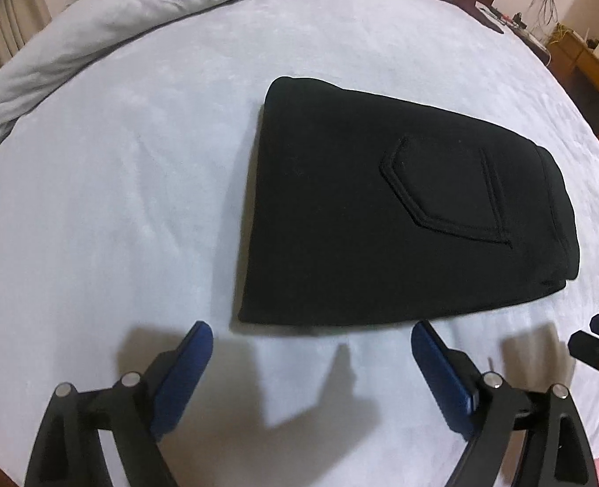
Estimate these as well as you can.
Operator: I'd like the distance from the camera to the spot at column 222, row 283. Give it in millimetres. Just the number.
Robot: 174
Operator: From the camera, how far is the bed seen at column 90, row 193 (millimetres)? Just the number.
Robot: 186
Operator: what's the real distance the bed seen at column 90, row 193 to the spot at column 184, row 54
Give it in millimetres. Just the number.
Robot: 235
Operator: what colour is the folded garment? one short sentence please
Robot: the folded garment is black.
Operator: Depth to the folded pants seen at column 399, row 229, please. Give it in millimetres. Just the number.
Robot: 189
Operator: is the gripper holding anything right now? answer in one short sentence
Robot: no, its fingers are open with nothing between them.
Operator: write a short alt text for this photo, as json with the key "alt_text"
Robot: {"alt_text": "a folded piece of clothing with a back pocket lying on a pale sheet, with two gripper fingers in front of it"}
